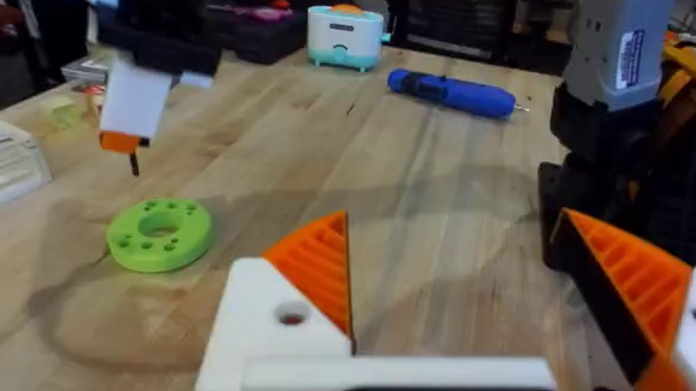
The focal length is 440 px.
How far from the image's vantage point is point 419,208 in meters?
0.480

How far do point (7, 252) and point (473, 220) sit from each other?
1.447 ft

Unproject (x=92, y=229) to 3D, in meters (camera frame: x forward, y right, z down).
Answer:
(0.413, -0.241, 0.032)

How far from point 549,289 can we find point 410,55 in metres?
0.633

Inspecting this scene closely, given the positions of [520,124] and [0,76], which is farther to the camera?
[0,76]

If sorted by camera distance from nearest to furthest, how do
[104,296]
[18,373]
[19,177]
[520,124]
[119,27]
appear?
[119,27]
[18,373]
[104,296]
[19,177]
[520,124]

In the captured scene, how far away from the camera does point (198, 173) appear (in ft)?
1.645

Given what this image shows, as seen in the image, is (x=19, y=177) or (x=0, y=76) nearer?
(x=19, y=177)

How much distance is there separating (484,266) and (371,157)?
214mm

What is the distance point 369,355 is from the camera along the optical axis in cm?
32.5

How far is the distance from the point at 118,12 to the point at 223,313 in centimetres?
19.3

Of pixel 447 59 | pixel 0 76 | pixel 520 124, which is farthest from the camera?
pixel 0 76

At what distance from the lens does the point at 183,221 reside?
40.2 cm

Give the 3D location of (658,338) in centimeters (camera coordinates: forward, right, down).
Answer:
(13.9, 10.0, 4.6)

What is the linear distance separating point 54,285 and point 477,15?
1597 millimetres

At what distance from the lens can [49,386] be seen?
0.287m

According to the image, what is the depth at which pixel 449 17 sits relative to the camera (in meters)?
1.645

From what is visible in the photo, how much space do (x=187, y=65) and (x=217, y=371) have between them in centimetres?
19.4

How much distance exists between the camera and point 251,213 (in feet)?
1.476

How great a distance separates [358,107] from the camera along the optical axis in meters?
0.682

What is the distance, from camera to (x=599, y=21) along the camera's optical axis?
36.2 cm

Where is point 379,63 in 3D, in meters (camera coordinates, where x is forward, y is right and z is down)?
(0.857, 0.062, -0.257)

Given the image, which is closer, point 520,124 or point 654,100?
point 654,100
